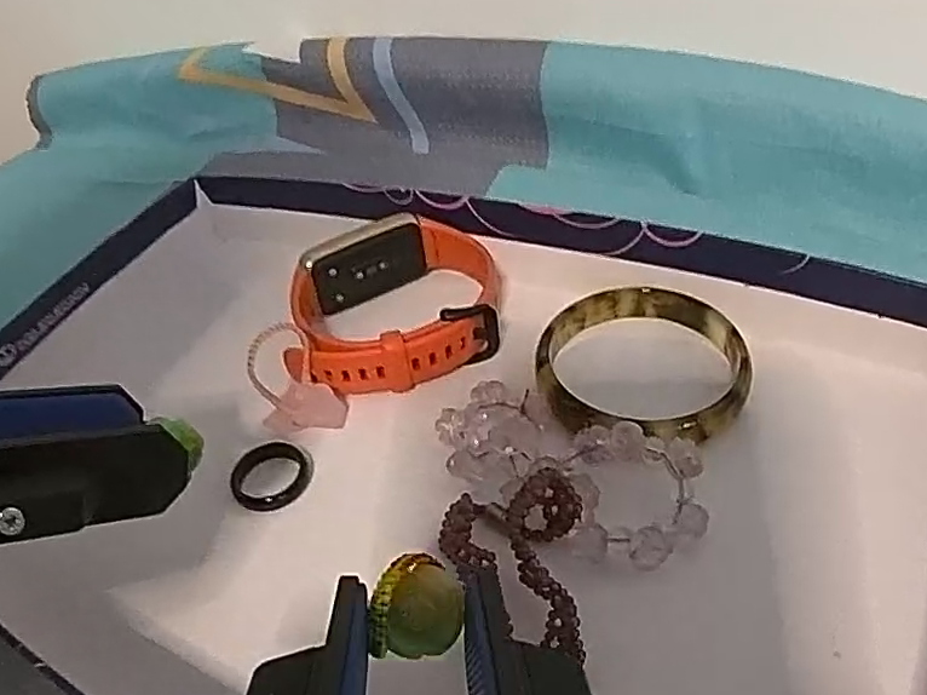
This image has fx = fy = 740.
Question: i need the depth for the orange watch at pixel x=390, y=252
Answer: 10 inches

